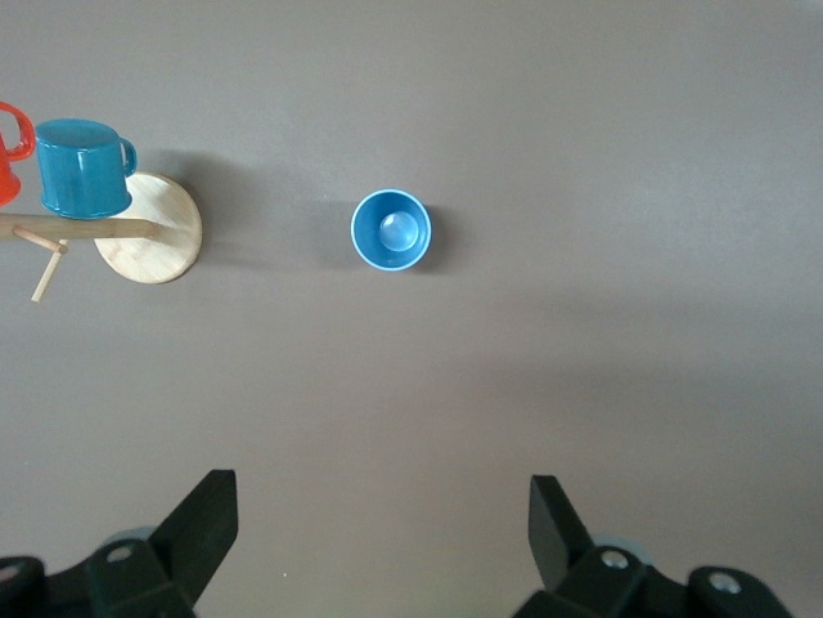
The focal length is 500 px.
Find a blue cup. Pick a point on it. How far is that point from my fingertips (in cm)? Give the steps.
Where the fingertips would meet: at (384, 503), depth ~ 16.4 cm
Blue cup: at (86, 161), depth ~ 43.6 cm
Forward = object depth - fingertip depth = 43.6 - 16.4 = 27.2 cm
Right of the fingertips ~ -28.0 cm
Down from the fingertips ~ -19.7 cm
Distance = sqrt(forward**2 + right**2 + down**2) = sqrt(27.2**2 + (-28.0)**2 + (-19.7)**2) = 43.7 cm
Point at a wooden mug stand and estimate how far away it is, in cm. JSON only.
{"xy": [149, 243], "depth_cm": 59.2}
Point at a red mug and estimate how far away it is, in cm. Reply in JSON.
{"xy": [9, 183], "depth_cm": 35.1}
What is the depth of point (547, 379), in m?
0.611
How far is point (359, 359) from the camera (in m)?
0.617
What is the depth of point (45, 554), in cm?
67.9
